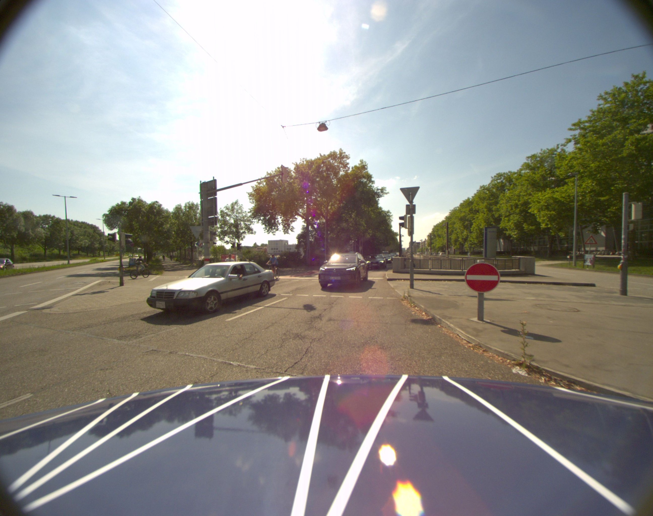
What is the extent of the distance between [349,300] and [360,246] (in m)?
54.4

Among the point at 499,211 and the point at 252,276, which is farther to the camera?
the point at 499,211

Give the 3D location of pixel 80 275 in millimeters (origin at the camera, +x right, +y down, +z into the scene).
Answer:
(-23616, 1374, 21940)

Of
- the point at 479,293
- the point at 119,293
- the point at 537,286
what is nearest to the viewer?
the point at 479,293

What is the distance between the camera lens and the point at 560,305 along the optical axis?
20.2 feet

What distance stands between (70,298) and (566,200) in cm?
3922

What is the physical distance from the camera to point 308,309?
7.21m

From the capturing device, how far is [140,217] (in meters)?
25.4

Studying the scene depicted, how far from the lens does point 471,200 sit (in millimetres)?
61687

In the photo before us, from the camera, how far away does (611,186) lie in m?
25.0

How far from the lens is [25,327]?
596 cm

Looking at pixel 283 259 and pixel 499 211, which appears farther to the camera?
pixel 499 211

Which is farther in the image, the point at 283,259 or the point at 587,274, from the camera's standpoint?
the point at 283,259

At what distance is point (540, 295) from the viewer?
8439 millimetres

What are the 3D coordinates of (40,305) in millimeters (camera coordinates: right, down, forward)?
(-11020, 1711, 8790)

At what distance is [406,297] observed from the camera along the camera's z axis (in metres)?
7.37

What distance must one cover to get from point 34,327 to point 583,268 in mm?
31934

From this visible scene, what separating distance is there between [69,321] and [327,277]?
866cm

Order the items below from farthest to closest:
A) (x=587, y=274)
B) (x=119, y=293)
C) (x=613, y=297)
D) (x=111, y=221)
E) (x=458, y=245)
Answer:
(x=458, y=245) > (x=111, y=221) > (x=587, y=274) > (x=119, y=293) > (x=613, y=297)

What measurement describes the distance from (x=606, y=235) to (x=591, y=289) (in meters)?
61.7

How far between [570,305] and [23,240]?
81670mm

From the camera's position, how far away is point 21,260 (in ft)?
167

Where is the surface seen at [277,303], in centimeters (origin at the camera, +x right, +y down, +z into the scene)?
(-181, 155, 822)
